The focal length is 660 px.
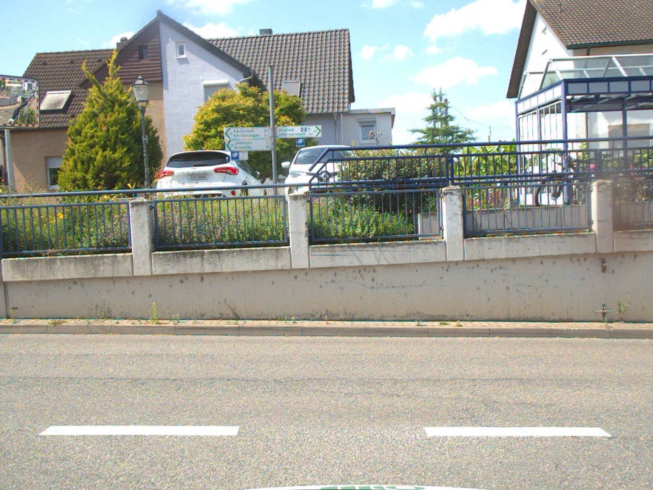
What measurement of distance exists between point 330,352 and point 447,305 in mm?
2891

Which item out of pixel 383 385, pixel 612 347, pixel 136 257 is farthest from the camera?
pixel 136 257

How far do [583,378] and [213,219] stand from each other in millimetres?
6650

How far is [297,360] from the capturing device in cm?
841

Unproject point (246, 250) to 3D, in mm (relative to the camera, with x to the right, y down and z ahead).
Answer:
(-1300, 88, 10731)

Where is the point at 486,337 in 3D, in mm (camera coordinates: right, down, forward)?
(2511, 1390, 10293)

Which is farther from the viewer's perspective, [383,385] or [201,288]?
[201,288]

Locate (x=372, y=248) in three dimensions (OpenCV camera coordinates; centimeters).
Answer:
(75, 6, 1081)

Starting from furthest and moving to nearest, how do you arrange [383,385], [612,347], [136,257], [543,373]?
[136,257] → [612,347] → [543,373] → [383,385]

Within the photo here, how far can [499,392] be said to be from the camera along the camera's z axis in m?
6.76

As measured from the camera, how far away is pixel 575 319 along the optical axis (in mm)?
11080

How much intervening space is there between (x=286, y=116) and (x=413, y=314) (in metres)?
16.5

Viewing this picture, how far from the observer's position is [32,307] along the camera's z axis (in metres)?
10.9

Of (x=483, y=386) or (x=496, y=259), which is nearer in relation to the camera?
(x=483, y=386)

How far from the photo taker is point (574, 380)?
24.1ft

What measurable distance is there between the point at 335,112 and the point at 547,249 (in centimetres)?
2007

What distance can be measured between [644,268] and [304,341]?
19.7 feet

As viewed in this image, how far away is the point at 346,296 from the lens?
10899mm

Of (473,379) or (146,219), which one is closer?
(473,379)

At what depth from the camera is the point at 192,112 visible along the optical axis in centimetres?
3089

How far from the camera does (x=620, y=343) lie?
10.0 m

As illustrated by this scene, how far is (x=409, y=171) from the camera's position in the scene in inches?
454

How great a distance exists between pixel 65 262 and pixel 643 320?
9.68 metres
